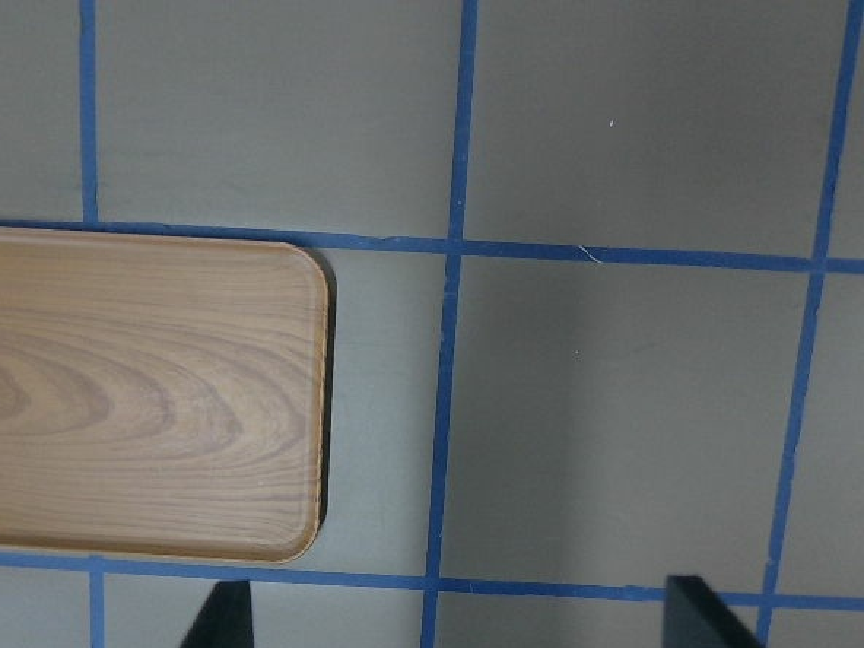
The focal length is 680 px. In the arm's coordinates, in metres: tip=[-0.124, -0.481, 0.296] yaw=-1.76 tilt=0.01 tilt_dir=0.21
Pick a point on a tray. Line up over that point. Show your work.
Tray: at (129, 383)
Spot straight below the gripper: (424, 388)
Error right in the picture: about -0.205 m
Error up in the picture: about 0.010 m
Picture right, in the arm's axes = (cos(yaw), sin(yaw)) = (cos(-1.76), sin(-1.76)) = (-0.188, -0.982)
Picture up, in the arm's axes = (-sin(yaw), cos(yaw)) = (0.982, -0.188)
Move = error right * picture right + error up * picture up = -0.205 * (-0.188, -0.982) + 0.010 * (0.982, -0.188) = (0.048, 0.199) m
Goal = tip + move = (-0.124, -0.481) + (0.048, 0.199) = (-0.076, -0.282) m
Distance to move = sqrt(0.048^2 + 0.199^2) = 0.205 m
Already lined up (within 0.02 m)? 0.205 >= 0.02, so no
